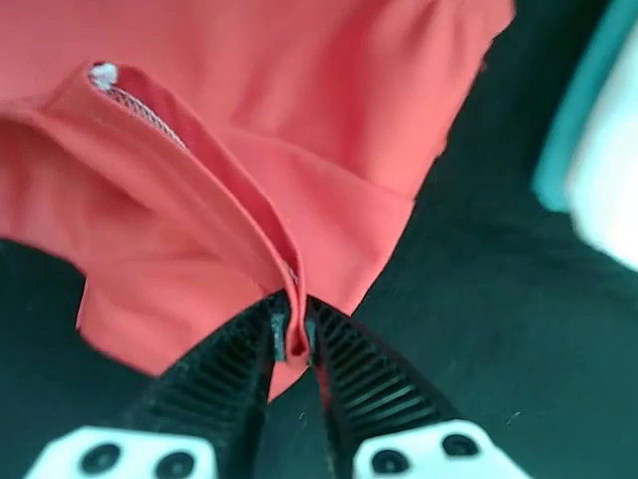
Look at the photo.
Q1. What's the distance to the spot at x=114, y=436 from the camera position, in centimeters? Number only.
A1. 7.5

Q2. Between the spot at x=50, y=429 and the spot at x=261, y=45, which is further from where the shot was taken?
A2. spot at x=50, y=429

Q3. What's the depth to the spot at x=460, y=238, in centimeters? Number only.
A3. 22.1

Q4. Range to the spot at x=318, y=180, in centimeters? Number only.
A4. 19.2

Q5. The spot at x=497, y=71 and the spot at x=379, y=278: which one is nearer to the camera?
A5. spot at x=497, y=71

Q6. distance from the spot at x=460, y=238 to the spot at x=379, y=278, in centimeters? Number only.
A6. 4.4

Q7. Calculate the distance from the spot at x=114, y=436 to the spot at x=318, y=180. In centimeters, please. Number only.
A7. 13.4

